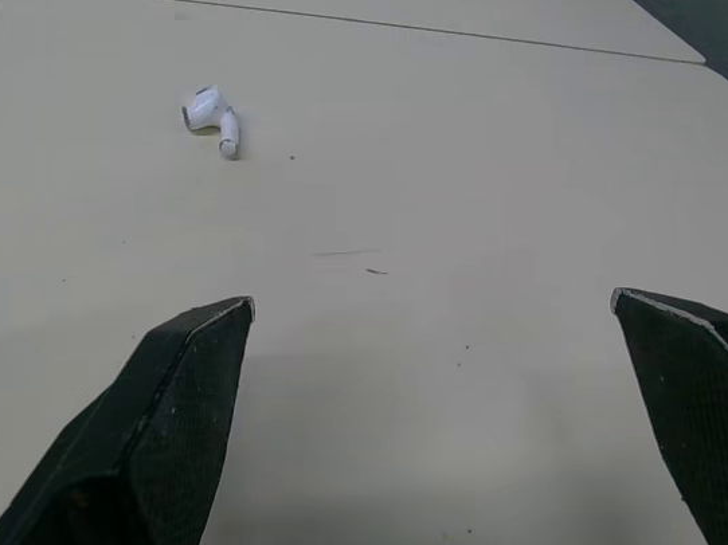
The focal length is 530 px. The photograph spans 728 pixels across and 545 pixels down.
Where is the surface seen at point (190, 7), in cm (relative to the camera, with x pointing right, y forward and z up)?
(-8.7, 26.1, 13.2)

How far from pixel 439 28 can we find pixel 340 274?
20.7 centimetres

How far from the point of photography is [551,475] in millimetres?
113

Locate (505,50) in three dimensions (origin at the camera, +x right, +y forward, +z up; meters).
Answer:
(0.081, 0.293, 0.128)

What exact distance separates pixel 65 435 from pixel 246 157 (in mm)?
134

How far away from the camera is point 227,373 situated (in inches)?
3.50

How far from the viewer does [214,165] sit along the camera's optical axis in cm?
17.9

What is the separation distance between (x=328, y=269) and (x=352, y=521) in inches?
2.83

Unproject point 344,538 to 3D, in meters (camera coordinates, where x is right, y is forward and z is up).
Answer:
(-0.004, 0.100, -0.050)

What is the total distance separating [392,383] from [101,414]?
7.6 centimetres

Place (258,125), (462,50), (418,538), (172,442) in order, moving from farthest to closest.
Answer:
1. (462,50)
2. (258,125)
3. (418,538)
4. (172,442)

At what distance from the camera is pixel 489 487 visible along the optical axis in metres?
0.114

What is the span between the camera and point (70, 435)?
0.211 feet

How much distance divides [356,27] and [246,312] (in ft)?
0.743

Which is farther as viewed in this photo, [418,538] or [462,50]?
[462,50]

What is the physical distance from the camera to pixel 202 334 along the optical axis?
0.261 ft

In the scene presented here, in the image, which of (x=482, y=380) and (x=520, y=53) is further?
(x=520, y=53)

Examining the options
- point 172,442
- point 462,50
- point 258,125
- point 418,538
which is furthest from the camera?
point 462,50

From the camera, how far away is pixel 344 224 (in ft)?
0.555

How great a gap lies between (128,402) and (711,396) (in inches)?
3.06

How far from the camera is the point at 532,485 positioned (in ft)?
0.369

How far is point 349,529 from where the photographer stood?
0.335 feet

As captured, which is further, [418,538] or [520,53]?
[520,53]
